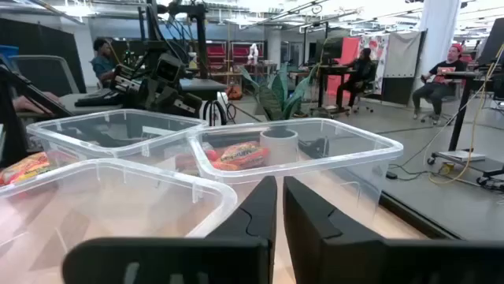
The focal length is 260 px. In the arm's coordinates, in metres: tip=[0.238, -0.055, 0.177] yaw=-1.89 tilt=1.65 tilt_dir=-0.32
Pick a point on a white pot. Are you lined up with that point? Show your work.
White pot: at (279, 140)
Spot straight below the gripper: (276, 283)
Error right in the image ≈ 0.033 m
Error up in the image ≈ 0.345 m
Image right, in the arm's axes = (cos(yaw), sin(yaw)) = (cos(-1.89), sin(-1.89)) = (-0.314, -0.949)
Image up, in the arm's axes = (-sin(yaw), cos(yaw)) = (0.949, -0.314)
Move = error right * image right + error up * image up = 0.033 * (-0.314, -0.949) + 0.345 * (0.949, -0.314) = (0.317, -0.140) m
Target = tip + move = (0.238, -0.055) + (0.317, -0.140) = (0.555, -0.195) m
Distance to move = sqrt(0.317^2 + (-0.140)^2) = 0.347 m
Lined up (within 0.02 m)? 0.347 >= 0.02, so no
